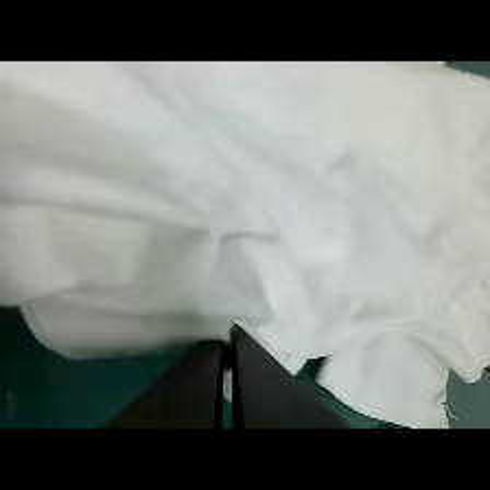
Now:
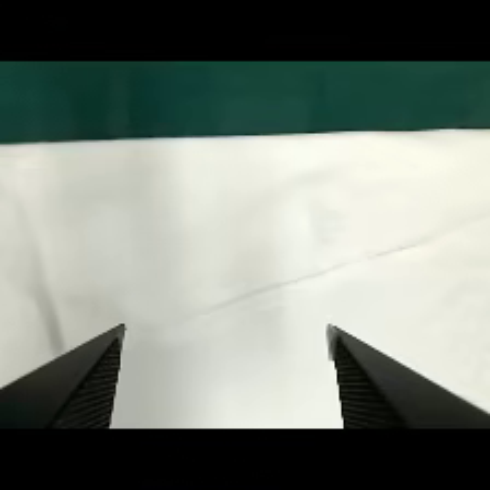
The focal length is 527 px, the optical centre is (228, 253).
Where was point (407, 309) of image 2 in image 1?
out of view
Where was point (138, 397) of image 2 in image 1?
out of view
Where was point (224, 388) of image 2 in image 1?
out of view
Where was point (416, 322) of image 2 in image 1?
out of view
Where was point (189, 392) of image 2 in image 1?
out of view
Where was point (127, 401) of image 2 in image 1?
out of view
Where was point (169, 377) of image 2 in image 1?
out of view
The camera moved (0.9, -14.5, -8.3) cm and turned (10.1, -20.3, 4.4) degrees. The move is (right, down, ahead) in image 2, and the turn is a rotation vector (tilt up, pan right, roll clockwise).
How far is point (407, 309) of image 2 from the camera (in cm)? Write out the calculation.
Same point in image 1: out of view, so can't triangulate
Estimated depth ≈ 34.7 cm
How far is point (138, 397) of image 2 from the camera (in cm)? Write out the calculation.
Same point in image 1: out of view, so can't triangulate
Estimated depth ≈ 28.3 cm
